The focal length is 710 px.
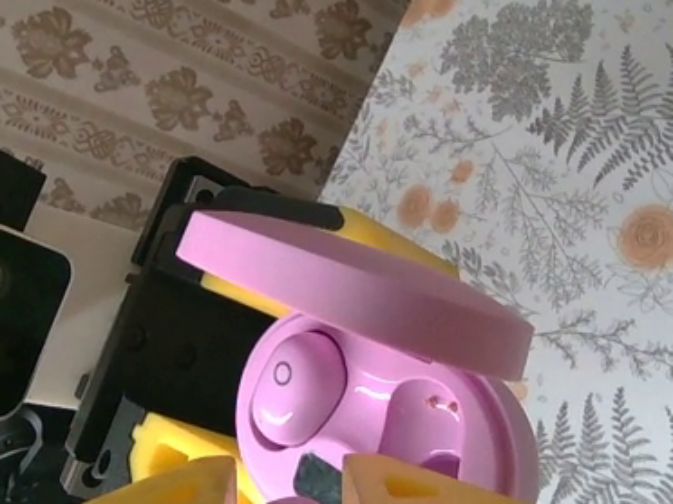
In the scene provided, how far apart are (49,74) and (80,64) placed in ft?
0.100

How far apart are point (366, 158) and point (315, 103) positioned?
0.125 metres

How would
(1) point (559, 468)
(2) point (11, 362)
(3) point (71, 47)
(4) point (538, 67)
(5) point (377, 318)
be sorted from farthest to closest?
(3) point (71, 47), (4) point (538, 67), (1) point (559, 468), (2) point (11, 362), (5) point (377, 318)

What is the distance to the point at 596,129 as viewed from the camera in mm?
492

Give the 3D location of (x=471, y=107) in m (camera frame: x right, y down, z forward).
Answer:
(0.112, -0.121, 0.596)

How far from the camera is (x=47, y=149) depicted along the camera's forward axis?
0.660m

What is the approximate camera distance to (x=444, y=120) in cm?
61.8

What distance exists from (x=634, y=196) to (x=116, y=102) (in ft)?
1.549

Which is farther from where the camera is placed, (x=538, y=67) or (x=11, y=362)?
(x=538, y=67)

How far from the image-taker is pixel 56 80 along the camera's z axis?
2.107 ft

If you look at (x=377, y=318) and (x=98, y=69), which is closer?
(x=377, y=318)

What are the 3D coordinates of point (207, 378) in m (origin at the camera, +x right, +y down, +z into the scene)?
(-0.033, 0.032, 0.178)

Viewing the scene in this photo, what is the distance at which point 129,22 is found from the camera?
65.5cm

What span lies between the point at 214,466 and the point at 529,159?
480 millimetres

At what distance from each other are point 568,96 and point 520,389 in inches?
8.32

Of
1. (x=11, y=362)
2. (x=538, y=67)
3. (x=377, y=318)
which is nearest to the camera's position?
(x=377, y=318)

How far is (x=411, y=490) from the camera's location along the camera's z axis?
82 millimetres

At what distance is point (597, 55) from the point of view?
508mm

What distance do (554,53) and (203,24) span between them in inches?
13.46

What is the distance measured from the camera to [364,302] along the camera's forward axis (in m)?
0.083

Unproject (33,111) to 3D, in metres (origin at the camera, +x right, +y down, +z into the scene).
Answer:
(-0.287, -0.133, 0.641)

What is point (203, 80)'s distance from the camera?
2.329ft
